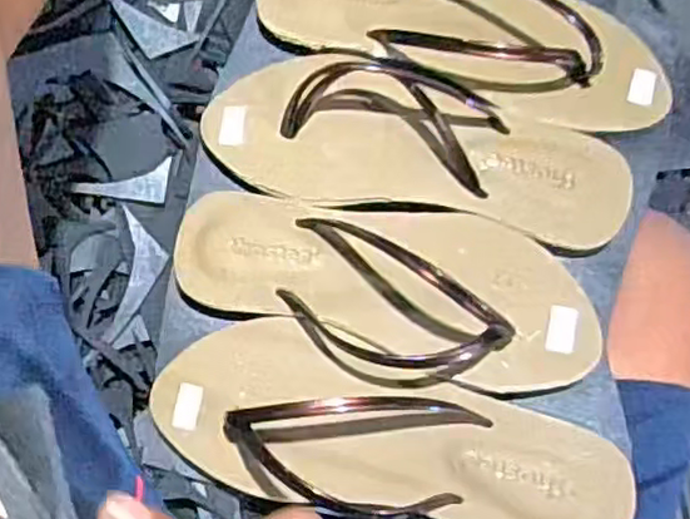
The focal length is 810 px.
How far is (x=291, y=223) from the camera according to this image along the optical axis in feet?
1.570

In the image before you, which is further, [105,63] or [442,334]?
[105,63]

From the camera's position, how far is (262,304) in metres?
0.466

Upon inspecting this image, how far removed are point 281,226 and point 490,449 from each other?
170 millimetres

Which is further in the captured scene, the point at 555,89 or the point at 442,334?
the point at 555,89

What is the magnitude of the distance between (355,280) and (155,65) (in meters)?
0.190

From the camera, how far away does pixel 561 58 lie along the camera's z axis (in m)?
0.507

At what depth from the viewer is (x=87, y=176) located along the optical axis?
491 millimetres

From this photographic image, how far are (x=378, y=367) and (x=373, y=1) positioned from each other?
0.231 m

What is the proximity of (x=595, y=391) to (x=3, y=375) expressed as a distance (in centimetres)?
31.5

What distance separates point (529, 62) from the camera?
0.507 metres

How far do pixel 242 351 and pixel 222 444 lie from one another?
53 millimetres

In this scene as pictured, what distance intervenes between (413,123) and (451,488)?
205mm

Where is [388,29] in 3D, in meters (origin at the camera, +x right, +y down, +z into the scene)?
(0.024, -0.141, 0.515)

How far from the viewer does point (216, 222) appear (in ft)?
1.571

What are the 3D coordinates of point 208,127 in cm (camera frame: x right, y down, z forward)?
(-8.5, -8.1, 49.4)

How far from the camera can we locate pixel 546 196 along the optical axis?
0.478 meters

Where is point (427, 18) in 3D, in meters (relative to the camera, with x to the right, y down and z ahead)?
(0.048, -0.147, 0.517)

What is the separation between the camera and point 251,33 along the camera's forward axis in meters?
0.527

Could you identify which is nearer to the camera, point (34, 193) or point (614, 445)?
point (614, 445)

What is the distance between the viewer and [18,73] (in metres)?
0.489
